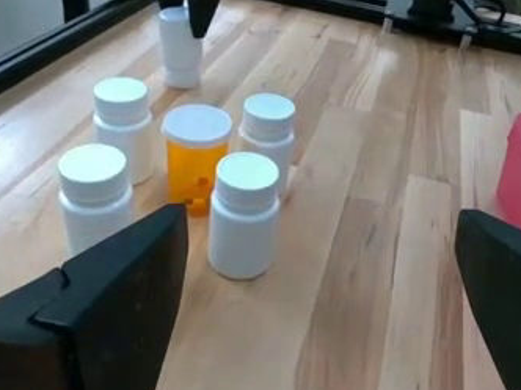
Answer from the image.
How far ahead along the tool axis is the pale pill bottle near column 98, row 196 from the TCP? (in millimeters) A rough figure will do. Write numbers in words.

One hundred forty-seven millimetres

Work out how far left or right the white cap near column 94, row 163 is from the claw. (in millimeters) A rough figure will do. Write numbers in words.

One hundred fourteen millimetres to the left

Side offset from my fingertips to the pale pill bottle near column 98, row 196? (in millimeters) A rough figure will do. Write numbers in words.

One hundred ten millimetres to the left

